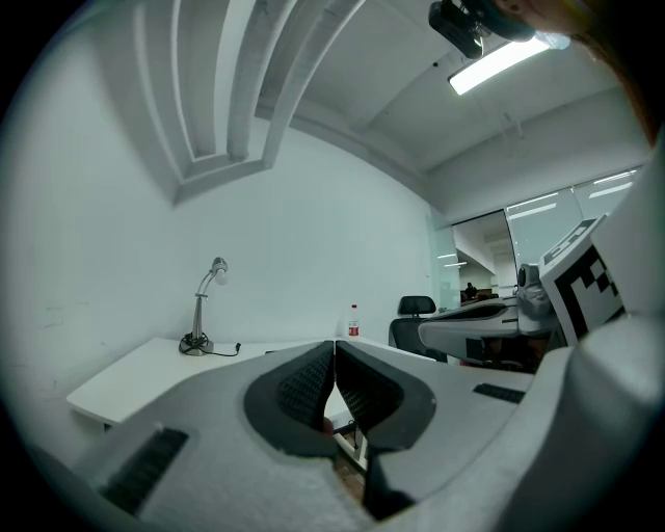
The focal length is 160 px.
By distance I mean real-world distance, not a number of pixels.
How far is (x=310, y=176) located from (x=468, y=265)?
516.3 centimetres

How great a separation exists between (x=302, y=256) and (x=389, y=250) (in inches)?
32.43

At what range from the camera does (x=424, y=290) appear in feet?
5.42

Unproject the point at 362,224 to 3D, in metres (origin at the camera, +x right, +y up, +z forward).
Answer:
(0.236, 0.338, 1.267)

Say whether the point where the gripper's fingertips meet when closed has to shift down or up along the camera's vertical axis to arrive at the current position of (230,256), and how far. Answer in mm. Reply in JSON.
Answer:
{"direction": "up", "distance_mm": 105}

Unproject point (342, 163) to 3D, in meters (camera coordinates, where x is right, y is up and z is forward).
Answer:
(0.080, 0.930, 1.283)

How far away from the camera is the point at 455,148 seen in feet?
6.66

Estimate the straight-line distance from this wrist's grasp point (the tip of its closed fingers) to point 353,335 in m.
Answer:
0.90

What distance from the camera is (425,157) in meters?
2.39

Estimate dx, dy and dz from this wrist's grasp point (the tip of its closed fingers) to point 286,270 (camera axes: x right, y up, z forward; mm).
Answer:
(-288, 24, 797)

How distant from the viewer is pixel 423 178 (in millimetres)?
2493

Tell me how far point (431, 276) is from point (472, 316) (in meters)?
1.97

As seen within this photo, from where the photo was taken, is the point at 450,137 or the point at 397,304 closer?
the point at 397,304

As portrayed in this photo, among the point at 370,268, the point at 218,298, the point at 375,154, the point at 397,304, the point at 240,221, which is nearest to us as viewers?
the point at 218,298

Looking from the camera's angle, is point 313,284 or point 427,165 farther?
point 427,165

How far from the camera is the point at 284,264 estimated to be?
906mm

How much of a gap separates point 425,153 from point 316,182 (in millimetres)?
2611

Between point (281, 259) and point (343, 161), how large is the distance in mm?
1083

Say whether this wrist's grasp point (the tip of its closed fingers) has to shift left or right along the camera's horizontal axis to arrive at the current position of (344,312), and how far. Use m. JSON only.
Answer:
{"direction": "right", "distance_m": 0.068}

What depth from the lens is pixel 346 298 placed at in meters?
1.09

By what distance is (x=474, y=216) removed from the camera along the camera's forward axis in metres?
2.05

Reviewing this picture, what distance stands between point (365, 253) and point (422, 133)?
248.6cm

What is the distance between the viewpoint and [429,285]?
5.677 ft

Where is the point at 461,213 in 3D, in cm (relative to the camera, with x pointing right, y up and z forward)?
(221.4, 90.3, 220.1)

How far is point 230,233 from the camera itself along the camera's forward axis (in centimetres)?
77.6

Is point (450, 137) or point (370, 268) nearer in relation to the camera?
point (370, 268)

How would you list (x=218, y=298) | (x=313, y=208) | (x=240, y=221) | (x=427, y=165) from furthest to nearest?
1. (x=427, y=165)
2. (x=313, y=208)
3. (x=240, y=221)
4. (x=218, y=298)
